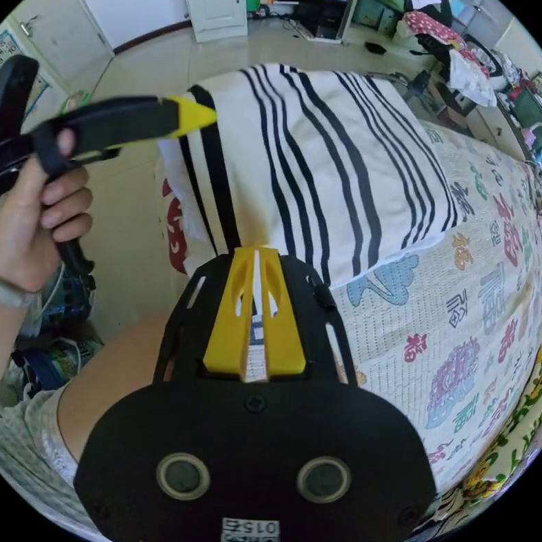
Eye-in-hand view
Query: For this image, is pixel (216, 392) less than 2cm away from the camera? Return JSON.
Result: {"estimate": false}
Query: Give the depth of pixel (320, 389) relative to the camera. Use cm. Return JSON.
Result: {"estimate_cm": 5.2}
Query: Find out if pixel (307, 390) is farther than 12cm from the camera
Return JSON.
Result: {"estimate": false}
